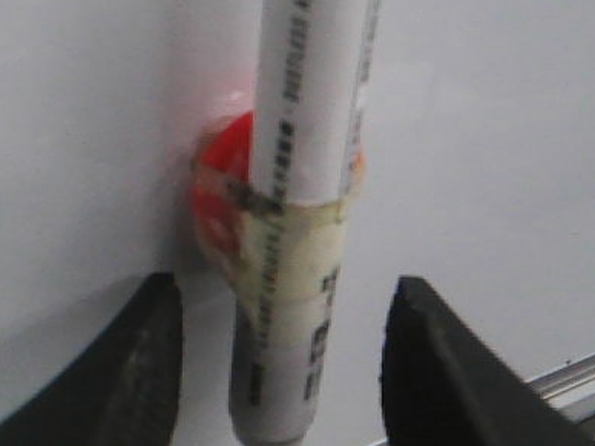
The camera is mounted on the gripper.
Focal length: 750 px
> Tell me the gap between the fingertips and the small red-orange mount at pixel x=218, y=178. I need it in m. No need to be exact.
0.03
